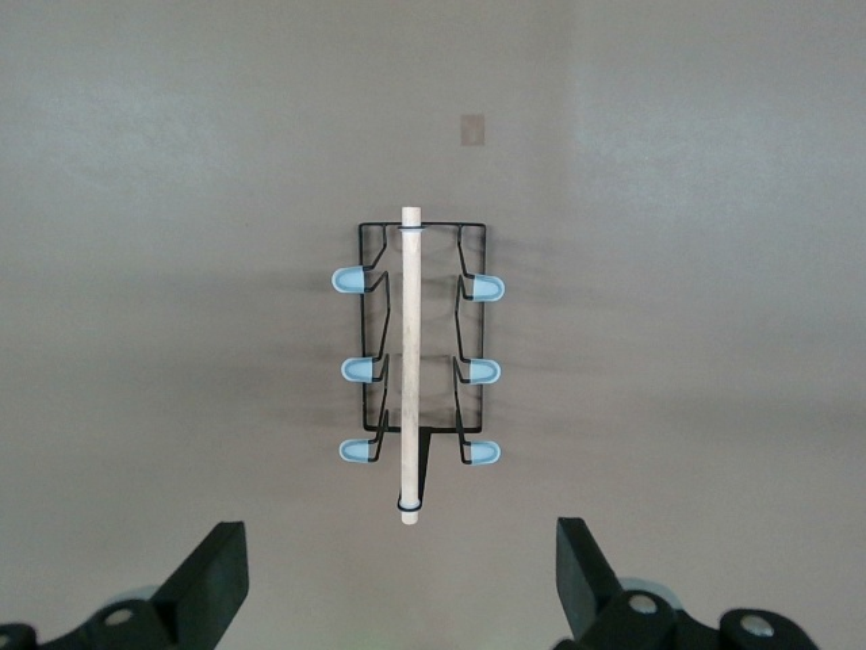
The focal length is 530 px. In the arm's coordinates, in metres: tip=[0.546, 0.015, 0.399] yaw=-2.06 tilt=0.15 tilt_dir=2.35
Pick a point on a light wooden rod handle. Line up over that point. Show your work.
Light wooden rod handle: pixel (409, 367)
Going straight down, the gripper lands at: (444, 302)
Offset right in the image ≈ -0.021 m
Offset up in the image ≈ -0.019 m
Image right, in the arm's axes = (cos(yaw), sin(yaw)) = (cos(-2.06), sin(-2.06)) = (-0.470, -0.883)
Image up, in the arm's axes = (-sin(yaw), cos(yaw)) = (0.883, -0.470)
Move = offset right × image right + offset up × image up = -0.021 × (-0.470, -0.883) + (-0.019) × (0.883, -0.470) = (-0.007, 0.027) m
Target = tip + move = (0.546, 0.015) + (-0.007, 0.027) = (0.539, 0.042) m
Length of the move = √((-0.007)² + 0.027²) = 0.028 m
Lined up to begin with (within 0.02 m)? 0.028 ≥ 0.02, so no
